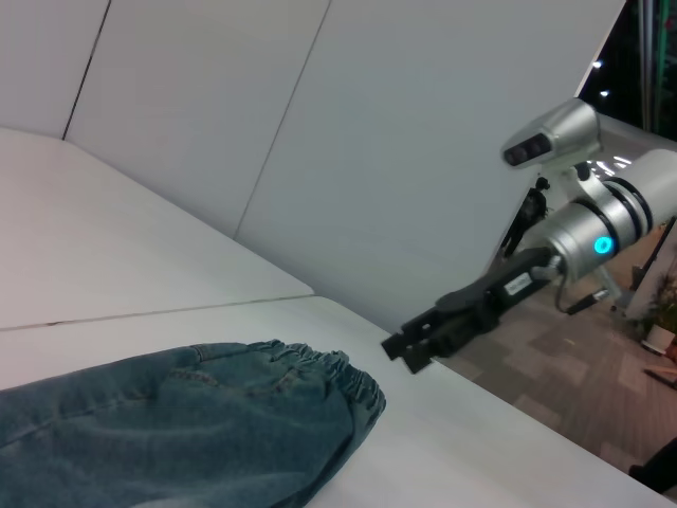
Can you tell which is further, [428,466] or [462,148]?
[462,148]

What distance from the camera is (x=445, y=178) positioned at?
84.3 centimetres

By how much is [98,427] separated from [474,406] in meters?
0.447

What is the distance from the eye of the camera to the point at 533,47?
0.804m

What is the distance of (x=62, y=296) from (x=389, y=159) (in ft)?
1.561

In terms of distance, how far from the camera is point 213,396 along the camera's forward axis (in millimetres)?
471

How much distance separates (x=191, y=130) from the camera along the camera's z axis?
1.007m

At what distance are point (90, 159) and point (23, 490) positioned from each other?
32.74 inches

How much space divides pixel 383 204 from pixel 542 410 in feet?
6.407

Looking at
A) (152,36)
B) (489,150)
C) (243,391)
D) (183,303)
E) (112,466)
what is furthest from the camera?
(152,36)

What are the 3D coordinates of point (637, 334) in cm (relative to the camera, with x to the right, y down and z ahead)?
(237.8, 60.7, 505.6)

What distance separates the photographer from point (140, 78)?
3.413ft

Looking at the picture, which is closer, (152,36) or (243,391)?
(243,391)

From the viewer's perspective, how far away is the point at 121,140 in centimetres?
106.0

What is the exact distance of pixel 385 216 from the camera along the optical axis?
87.6cm

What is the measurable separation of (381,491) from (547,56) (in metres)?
0.578

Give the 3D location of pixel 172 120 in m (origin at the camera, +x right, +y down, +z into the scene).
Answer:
(-0.249, -0.216, 1.020)

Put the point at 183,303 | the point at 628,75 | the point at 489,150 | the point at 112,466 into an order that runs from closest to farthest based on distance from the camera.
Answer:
1. the point at 112,466
2. the point at 183,303
3. the point at 489,150
4. the point at 628,75

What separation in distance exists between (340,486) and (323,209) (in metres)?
0.516

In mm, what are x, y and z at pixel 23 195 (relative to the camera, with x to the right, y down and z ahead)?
(-358, -72, 758)

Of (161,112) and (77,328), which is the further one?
(161,112)

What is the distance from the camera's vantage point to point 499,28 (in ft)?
2.682

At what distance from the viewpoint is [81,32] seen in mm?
1034
